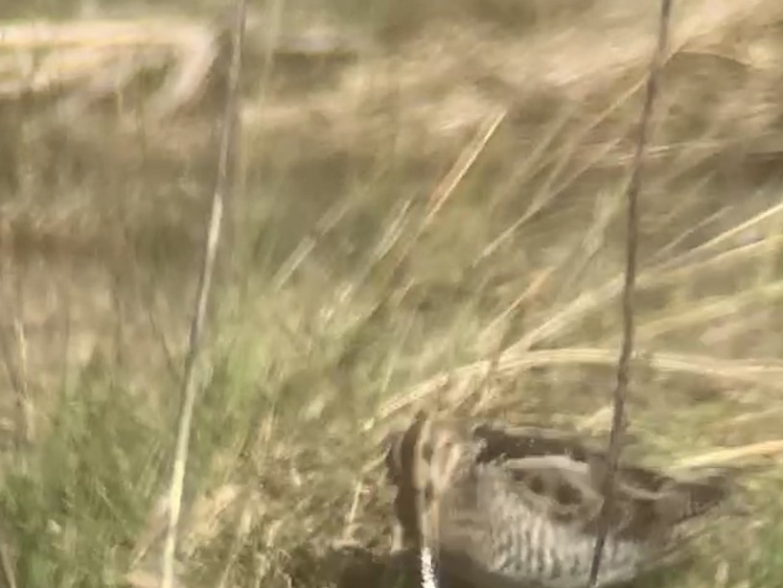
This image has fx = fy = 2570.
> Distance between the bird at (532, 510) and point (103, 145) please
2.0 ft
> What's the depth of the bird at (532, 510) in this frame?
4.9 ft
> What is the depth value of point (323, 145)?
6.5 ft
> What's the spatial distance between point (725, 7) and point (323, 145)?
1.1 ft
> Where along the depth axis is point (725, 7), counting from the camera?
6.5 ft
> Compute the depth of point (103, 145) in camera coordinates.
6.3 ft
